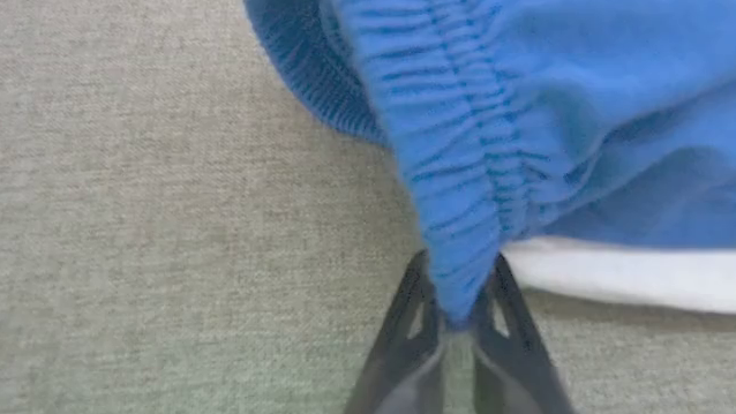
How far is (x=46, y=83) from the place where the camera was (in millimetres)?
154

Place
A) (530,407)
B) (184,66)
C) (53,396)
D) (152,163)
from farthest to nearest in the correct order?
1. (184,66)
2. (152,163)
3. (53,396)
4. (530,407)

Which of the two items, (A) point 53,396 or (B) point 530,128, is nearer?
(B) point 530,128

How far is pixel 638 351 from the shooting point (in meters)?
0.11

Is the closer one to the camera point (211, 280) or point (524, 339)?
point (524, 339)

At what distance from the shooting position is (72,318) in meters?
0.11

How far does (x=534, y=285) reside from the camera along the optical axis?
108mm

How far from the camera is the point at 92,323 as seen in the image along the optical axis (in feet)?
0.37

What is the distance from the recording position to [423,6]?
8.5 cm

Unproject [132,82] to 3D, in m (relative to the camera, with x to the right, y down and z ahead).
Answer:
(-0.060, -0.032, 0.153)

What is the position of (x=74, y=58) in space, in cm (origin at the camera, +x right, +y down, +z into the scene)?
(-7.8, -4.0, 16.0)

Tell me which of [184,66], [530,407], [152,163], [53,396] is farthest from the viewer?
[184,66]

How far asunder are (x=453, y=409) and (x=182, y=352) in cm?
5.1

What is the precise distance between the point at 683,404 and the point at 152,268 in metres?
0.11

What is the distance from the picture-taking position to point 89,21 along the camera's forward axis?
0.558 ft

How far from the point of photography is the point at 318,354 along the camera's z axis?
0.11 meters

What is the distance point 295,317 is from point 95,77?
8.9cm

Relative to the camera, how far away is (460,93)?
3.22 inches

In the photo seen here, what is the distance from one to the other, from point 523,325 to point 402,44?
0.148 feet

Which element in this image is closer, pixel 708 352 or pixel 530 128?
pixel 530 128

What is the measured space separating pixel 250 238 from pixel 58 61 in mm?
81

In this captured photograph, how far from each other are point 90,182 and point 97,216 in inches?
0.40

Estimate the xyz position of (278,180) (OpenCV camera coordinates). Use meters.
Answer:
(-0.020, -0.006, 0.132)
